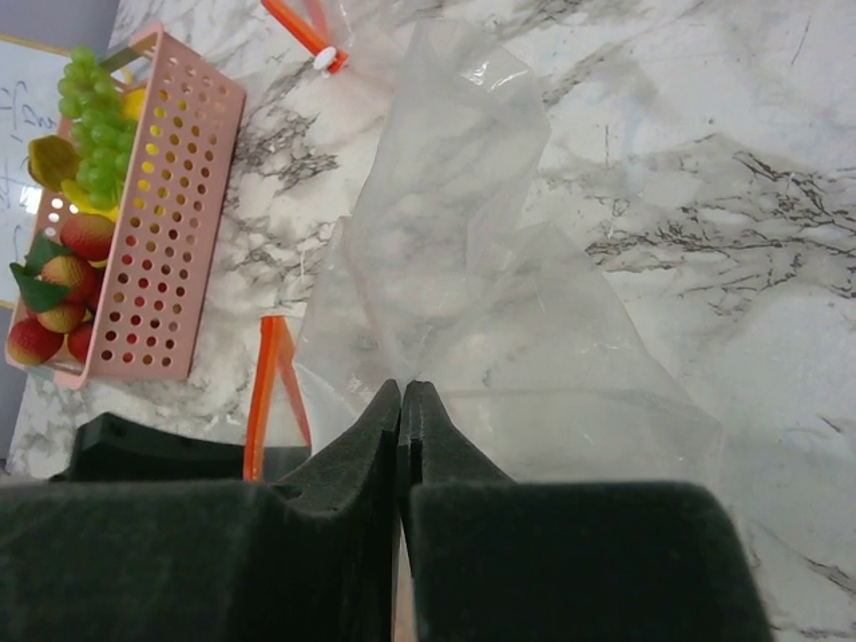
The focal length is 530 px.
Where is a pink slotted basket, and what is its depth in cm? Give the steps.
Location: (158, 264)
Endpoints: (105, 377), (204, 63)
Apparent size = sqrt((204 - 105)**2 + (377 - 63)**2) = 329 px
Actual size ~ 26.8 cm
Depth = focal length * actual size / apparent size = 530 * 26.8 / 329 = 43.2 cm
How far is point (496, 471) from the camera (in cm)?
8.4
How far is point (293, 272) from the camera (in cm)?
38.9
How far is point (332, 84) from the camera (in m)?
0.399
